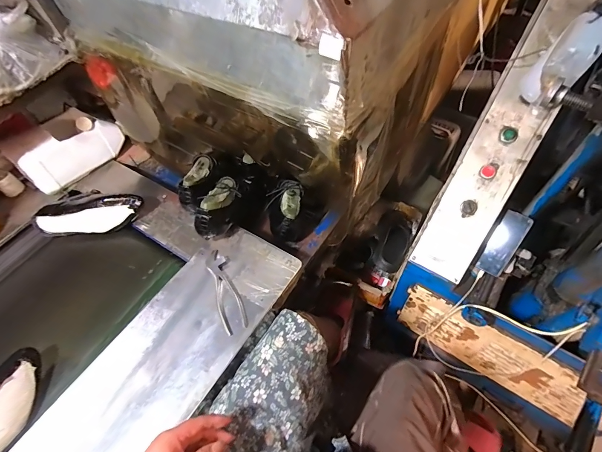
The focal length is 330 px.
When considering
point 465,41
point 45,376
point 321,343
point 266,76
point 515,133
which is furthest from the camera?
point 465,41

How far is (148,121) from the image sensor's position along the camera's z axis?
3.195 ft

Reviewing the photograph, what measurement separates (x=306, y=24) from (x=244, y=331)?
20.43 inches

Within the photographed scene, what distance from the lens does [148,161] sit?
3.454 ft

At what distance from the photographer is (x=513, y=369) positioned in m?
0.875

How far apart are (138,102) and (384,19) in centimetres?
72.3

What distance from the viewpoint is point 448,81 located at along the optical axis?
1.028 meters

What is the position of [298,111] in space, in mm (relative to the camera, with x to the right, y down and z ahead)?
(-5, -192, 549)

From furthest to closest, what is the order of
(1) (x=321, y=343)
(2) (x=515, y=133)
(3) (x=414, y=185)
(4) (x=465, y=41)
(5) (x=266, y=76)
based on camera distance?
(3) (x=414, y=185) > (4) (x=465, y=41) > (2) (x=515, y=133) > (1) (x=321, y=343) > (5) (x=266, y=76)

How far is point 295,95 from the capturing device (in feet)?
1.746

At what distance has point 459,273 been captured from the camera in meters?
0.785

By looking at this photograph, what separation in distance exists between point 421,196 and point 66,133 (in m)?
1.255

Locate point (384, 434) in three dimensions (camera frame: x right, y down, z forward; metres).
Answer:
(0.141, 0.350, 0.547)

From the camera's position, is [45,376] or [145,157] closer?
[45,376]

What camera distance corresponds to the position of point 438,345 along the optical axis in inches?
40.89

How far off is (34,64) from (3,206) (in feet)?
1.365

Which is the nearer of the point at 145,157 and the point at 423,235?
the point at 423,235

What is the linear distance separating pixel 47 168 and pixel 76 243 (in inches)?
8.28

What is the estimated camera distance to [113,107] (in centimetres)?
96.1

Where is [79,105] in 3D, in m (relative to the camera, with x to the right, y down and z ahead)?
(-0.680, -0.372, 1.002)

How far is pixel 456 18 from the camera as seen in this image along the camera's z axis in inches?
31.56

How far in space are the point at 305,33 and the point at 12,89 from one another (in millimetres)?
651

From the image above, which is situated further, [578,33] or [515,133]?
[515,133]
